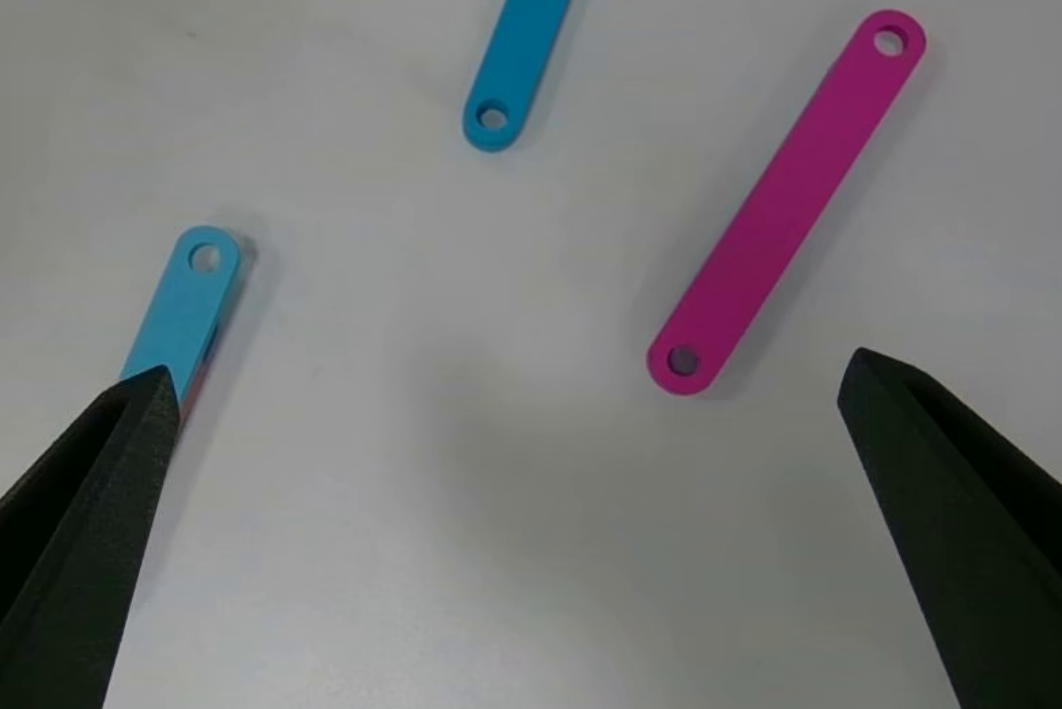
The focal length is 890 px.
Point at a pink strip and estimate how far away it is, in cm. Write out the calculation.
Pixel: (758, 245)
Opposite edges: (665, 389), (906, 15)
Span in pixels = sqrt((906 - 665)^2 + (389 - 15)^2) = 445 px
Real span: about 13.0 cm
Distance from the camera = focal length * real span / span in pixels = 890 * 13.0 / 445 = 26.0 cm
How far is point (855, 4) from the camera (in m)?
0.268
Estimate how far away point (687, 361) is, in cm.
25.3
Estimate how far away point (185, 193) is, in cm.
27.6
